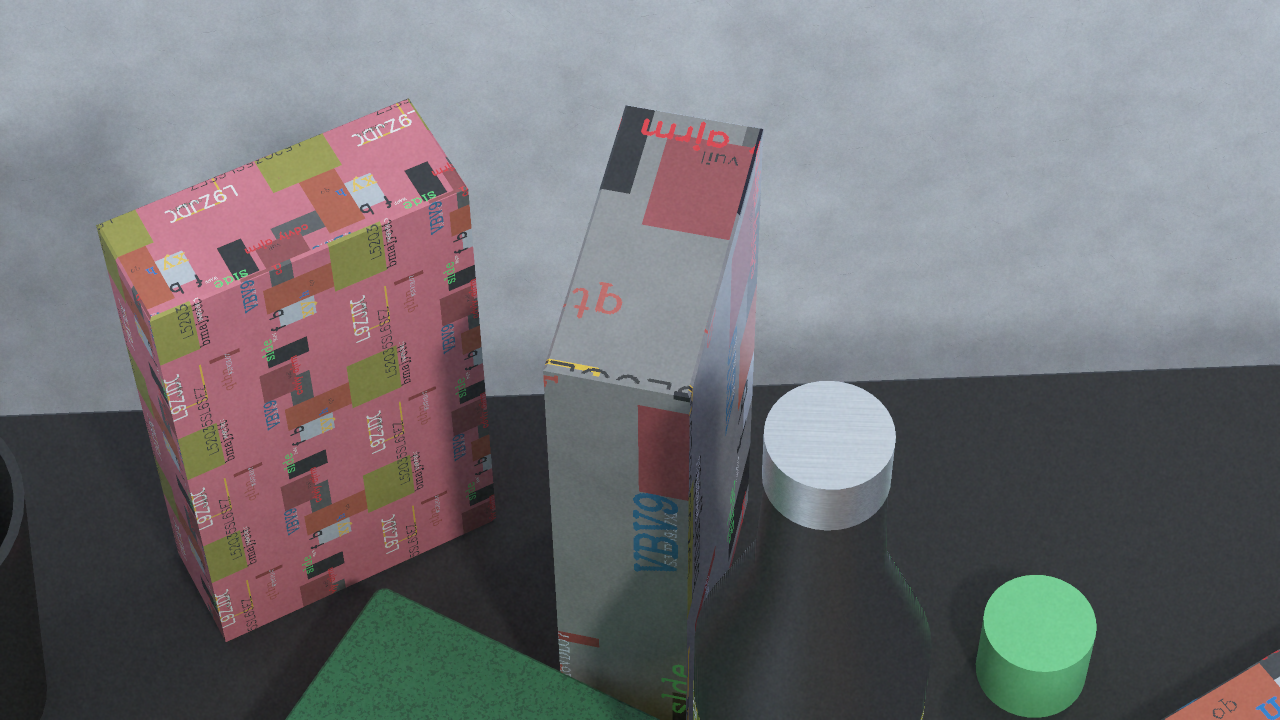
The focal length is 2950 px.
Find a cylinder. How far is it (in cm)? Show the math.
Pixel: (1035, 645)
Opposite edges: (980, 635), (1090, 657)
Size in the image = √((1090 − 980)² + (657 − 635)²) = 112 px
Real size ≈ 3.3 cm
Distance from the camera = focal length × real size ÷ size in the image = 2950 × 3.3 ÷ 112 = 86.9 cm
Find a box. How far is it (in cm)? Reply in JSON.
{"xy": [654, 404], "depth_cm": 74.2}
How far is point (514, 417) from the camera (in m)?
0.955
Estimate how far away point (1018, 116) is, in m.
1.351
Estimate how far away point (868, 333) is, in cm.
148.3
